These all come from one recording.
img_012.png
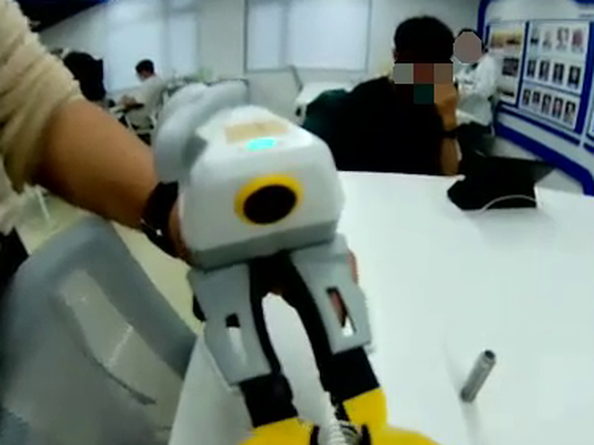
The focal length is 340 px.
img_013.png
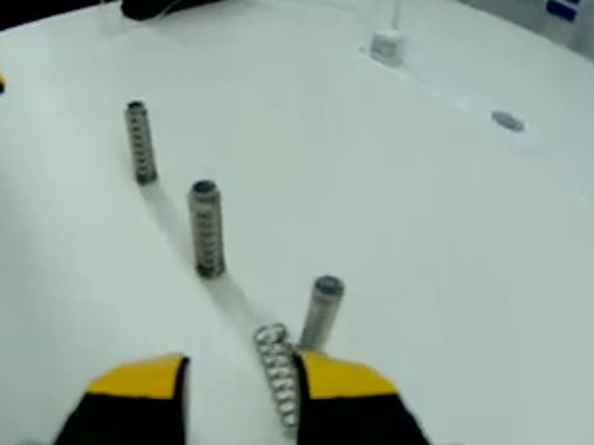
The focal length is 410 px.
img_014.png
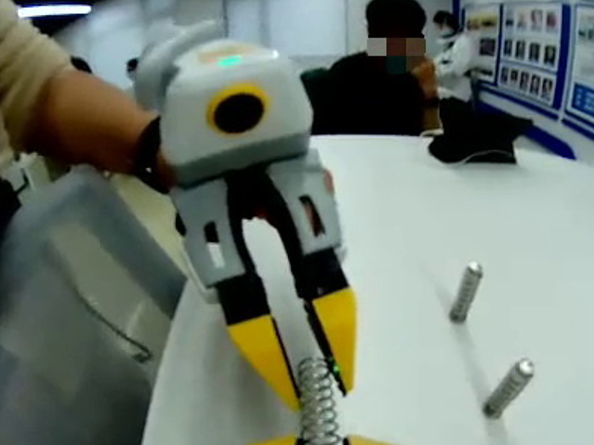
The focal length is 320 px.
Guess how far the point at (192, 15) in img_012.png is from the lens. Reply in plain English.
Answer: Roughly 386.5 centimetres.
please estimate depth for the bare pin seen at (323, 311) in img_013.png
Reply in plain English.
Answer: Approximately 14.5 centimetres.
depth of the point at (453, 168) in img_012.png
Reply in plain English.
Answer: 99.9 centimetres, roughly.
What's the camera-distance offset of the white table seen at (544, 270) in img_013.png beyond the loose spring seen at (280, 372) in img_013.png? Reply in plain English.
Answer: Roughly 6.1 centimetres.
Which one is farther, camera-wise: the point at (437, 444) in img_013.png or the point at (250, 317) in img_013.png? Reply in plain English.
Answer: The point at (250, 317) in img_013.png is the more distant one.
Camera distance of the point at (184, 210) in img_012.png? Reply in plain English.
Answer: It's about 14.1 centimetres away.
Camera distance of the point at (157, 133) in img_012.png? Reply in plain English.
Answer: Its depth is about 13.6 centimetres.
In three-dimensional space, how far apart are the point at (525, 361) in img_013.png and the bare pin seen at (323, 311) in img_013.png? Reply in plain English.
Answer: Around 12.7 centimetres, point to point.
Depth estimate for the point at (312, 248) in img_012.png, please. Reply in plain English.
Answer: Its depth is about 17.6 centimetres.
